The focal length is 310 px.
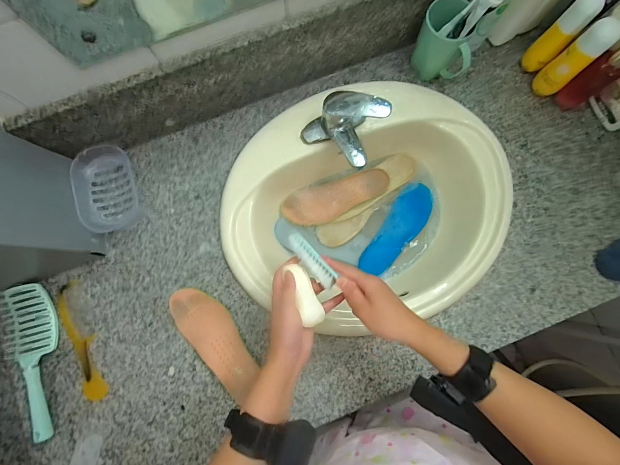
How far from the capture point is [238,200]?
561mm

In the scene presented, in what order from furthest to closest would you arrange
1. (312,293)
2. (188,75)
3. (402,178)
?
(402,178)
(188,75)
(312,293)

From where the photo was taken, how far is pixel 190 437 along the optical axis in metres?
0.508

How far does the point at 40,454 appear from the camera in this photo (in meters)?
0.507

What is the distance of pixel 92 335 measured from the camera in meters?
0.533

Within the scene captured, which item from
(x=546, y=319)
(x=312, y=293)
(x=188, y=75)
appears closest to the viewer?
(x=312, y=293)

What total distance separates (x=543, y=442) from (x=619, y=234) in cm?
44.0

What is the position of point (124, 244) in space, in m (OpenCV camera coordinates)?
(-0.337, 0.022, 0.560)

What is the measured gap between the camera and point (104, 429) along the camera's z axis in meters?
0.508

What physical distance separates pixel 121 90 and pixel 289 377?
472mm

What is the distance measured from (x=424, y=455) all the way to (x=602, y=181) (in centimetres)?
55.6

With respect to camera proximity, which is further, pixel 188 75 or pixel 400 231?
pixel 400 231

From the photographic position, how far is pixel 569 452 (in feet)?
0.972

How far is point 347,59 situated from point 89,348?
696 millimetres

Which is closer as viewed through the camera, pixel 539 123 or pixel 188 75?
pixel 188 75

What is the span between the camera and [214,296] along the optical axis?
0.542 metres

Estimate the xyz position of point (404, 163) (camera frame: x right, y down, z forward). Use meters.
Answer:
(0.202, -0.146, 0.656)

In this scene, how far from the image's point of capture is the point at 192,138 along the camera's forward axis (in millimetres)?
594

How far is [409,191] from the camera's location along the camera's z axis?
648 millimetres

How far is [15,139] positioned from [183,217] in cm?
25.9

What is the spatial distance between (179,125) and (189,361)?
1.392 ft

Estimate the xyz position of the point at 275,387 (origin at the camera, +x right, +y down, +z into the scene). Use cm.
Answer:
(-4.0, 18.1, 36.0)

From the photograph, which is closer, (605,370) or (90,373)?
(90,373)
